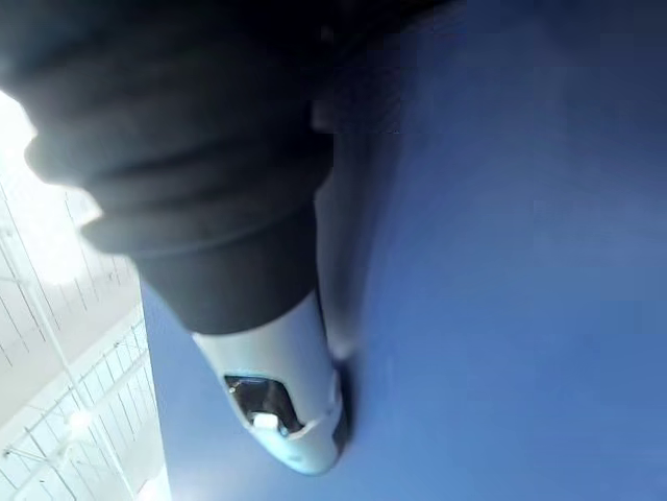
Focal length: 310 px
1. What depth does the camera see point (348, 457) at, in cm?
roughly 13.1 cm
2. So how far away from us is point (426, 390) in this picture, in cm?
roughly 9.3 cm
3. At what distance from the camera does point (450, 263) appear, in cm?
roughly 7.4 cm
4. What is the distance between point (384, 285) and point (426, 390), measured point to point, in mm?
roughly 35 mm
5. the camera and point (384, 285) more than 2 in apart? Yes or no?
yes
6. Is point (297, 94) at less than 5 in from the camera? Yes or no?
yes
